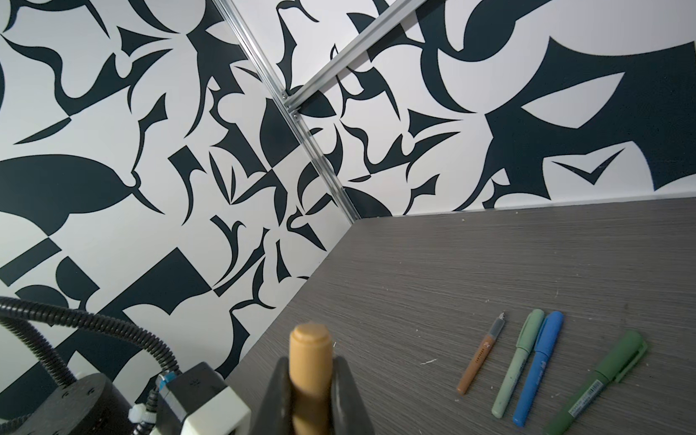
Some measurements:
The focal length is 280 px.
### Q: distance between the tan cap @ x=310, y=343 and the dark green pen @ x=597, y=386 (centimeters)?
36.2

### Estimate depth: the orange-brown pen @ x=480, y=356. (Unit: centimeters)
38.9

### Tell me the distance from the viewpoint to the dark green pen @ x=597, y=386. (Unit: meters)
0.312

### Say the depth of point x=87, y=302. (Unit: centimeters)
52.6

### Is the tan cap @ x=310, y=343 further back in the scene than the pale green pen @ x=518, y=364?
Nope

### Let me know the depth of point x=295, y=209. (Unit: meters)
0.854

